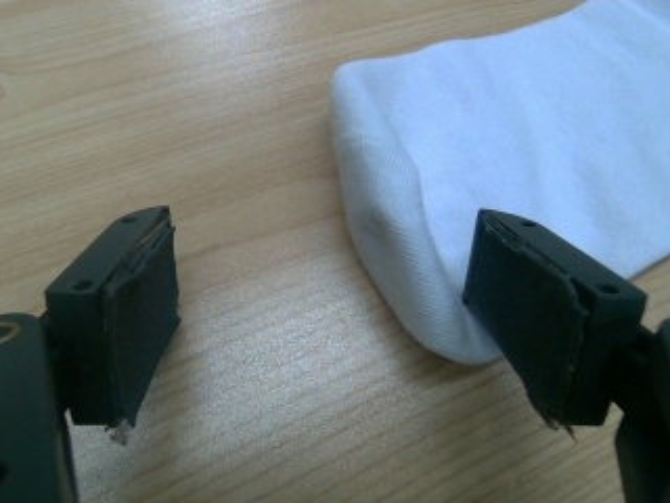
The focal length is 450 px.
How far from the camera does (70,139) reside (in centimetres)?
11.7

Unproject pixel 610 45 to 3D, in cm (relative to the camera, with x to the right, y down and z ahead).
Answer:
(8.9, -6.7, 15.6)

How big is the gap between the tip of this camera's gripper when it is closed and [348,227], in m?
0.01

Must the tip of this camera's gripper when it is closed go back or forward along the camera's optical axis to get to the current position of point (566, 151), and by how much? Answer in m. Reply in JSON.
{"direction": "forward", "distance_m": 0.021}

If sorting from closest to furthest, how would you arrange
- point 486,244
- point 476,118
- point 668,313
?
point 486,244, point 668,313, point 476,118

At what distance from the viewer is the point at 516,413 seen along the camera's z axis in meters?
0.10

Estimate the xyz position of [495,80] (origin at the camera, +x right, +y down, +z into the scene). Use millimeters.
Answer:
(49, -53, 144)

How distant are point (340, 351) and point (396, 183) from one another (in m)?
0.04

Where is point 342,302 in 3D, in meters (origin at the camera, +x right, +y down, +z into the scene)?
(0.001, 0.012, 0.106)

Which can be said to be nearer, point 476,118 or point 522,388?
point 522,388

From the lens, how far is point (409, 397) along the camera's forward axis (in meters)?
0.10

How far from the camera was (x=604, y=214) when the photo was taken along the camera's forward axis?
126mm

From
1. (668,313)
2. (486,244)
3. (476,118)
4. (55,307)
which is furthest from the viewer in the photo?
(476,118)

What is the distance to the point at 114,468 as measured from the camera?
85 millimetres

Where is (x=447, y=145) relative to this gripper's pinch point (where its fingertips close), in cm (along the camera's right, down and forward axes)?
(3.1, -3.6, 1.7)

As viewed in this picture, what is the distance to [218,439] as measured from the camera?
0.09m

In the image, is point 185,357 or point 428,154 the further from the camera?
point 428,154

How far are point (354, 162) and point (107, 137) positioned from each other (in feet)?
0.23

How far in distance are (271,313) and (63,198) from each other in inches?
2.42

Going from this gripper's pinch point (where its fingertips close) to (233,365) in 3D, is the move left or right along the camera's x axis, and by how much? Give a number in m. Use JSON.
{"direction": "left", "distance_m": 0.022}

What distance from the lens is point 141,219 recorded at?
80 mm

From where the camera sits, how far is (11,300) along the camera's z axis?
0.10 metres

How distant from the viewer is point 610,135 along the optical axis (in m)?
0.14

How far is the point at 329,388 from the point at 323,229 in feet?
0.13

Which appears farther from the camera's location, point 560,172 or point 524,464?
point 560,172

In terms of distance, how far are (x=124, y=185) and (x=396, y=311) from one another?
0.07 metres

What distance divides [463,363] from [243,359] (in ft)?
0.16
